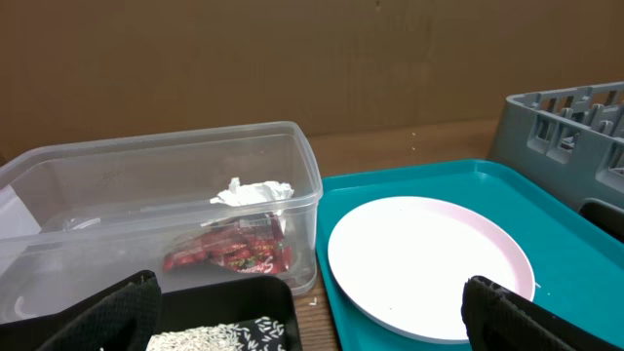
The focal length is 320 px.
How far apart sideways are the gripper tips and the teal tray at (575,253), and in what direction? Use cm. Tell me briefly. Answer: 27.5 cm right, approximately.
Given the gripper's current pointing direction, how far ahead of the fingertips is the larger white plate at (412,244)? Use cm. Tell me briefly. Answer: Close to 20.1 cm.
Is the gripper to the left of the larger white plate in the image? Answer: yes
Please estimate how far the teal tray lies ahead of the gripper tips along its pointing axis. Use cm. Answer in a sentence. Answer: That'd be 18.8 cm.
